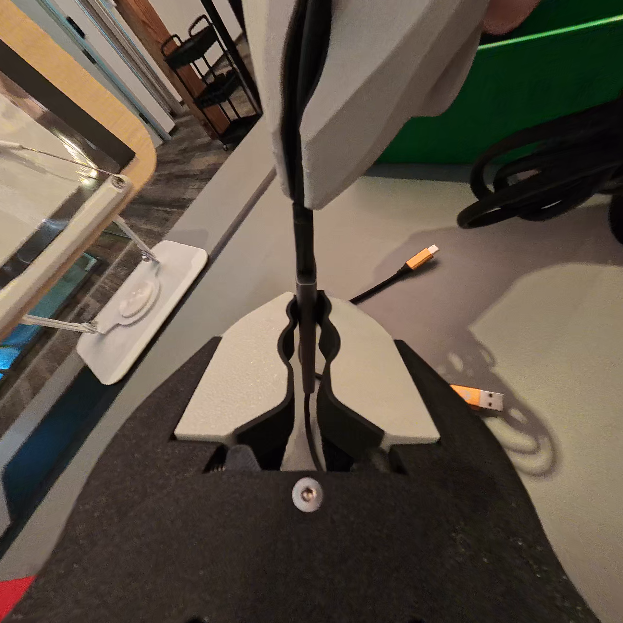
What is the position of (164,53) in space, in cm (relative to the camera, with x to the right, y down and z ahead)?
(-117.1, -206.4, 209.0)

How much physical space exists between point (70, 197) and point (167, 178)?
311.5 centimetres

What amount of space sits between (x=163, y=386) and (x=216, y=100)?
260.0 cm

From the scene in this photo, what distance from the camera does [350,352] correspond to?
0.291 feet

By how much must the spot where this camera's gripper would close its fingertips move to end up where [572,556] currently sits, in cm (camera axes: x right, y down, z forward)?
(13.2, 13.1, -1.3)

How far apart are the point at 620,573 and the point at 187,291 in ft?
1.435

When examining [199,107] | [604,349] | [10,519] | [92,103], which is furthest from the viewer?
[199,107]

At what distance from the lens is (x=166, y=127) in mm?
3391

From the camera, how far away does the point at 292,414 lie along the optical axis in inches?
2.94

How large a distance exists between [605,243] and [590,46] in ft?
0.405

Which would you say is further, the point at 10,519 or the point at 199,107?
the point at 199,107

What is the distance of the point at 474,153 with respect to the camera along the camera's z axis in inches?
10.16

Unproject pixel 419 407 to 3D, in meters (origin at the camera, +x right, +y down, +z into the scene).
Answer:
(0.029, 0.026, 0.071)

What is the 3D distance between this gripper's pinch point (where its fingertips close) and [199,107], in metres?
2.733

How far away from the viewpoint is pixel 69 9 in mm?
2516

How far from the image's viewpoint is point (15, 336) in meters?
2.396

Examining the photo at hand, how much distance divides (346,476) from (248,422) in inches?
1.07

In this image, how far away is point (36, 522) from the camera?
0.283 metres

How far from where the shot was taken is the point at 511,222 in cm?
22.5

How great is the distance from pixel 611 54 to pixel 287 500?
28.7 cm

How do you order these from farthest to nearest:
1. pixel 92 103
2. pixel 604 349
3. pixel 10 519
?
pixel 10 519 > pixel 92 103 > pixel 604 349

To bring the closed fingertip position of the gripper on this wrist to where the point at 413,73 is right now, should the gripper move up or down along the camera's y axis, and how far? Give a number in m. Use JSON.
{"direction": "up", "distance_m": 0.040}

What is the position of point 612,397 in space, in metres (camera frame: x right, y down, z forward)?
(0.174, 0.049, 0.151)

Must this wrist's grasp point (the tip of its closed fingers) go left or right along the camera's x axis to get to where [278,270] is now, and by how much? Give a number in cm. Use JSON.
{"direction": "left", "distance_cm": 3.9}

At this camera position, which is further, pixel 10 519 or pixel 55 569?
pixel 10 519

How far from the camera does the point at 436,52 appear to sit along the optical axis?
52 millimetres

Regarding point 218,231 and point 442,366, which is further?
point 218,231
